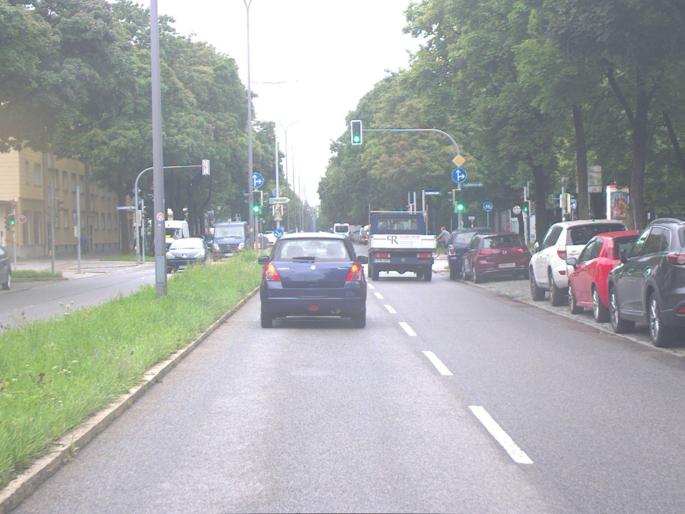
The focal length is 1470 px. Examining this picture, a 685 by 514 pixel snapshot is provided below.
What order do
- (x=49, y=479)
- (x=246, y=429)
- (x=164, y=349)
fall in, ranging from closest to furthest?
(x=49, y=479), (x=246, y=429), (x=164, y=349)

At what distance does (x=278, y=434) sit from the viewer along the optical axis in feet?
36.3

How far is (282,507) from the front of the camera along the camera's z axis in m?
8.20

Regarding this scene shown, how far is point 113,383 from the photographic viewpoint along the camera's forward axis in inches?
464

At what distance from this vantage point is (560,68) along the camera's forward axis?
105ft

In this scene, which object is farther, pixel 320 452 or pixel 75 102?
pixel 75 102

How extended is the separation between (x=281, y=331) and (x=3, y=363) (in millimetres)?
10168

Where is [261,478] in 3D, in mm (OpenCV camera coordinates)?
(-500, 1365, 9099)

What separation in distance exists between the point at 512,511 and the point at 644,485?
1.25m

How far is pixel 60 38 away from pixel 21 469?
36.7 metres

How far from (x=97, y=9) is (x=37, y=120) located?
5.74 m

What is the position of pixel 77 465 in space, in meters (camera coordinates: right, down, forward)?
(-1.69, 1.33, 9.37)

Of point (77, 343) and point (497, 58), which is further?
point (497, 58)

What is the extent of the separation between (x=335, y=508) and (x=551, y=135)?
36986 millimetres

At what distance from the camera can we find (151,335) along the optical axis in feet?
55.1

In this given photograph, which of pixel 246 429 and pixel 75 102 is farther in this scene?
pixel 75 102

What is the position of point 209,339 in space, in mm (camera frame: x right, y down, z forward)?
(-1734, 1060, 19065)

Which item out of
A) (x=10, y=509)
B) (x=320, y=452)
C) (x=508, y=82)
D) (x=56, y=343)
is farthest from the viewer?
(x=508, y=82)

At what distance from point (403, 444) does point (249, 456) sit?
1.25 metres

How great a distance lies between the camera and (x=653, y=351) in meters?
19.0

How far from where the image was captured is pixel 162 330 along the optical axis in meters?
17.4

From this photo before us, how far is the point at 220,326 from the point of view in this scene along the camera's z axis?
839 inches

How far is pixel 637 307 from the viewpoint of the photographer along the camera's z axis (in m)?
21.5
